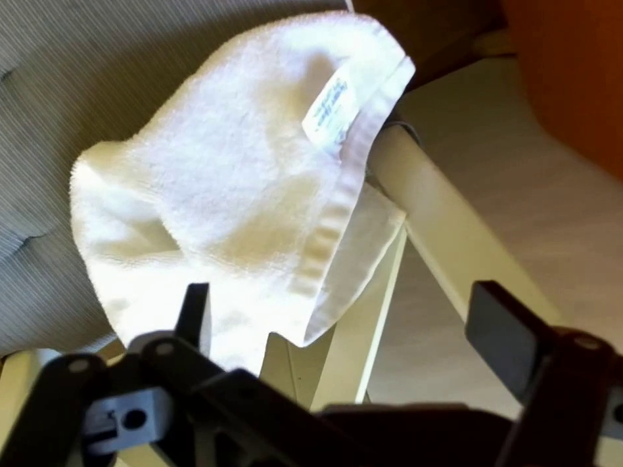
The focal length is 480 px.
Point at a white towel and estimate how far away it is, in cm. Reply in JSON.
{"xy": [214, 201], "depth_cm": 24.7}
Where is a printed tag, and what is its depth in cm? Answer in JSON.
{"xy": [334, 109], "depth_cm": 25.3}
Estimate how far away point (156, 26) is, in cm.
27.4
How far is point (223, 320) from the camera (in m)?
0.261
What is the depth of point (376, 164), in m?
0.293
